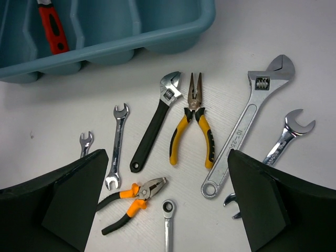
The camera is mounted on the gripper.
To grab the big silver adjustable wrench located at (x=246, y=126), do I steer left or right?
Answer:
right
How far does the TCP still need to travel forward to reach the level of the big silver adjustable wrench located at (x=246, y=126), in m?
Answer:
0.122 m
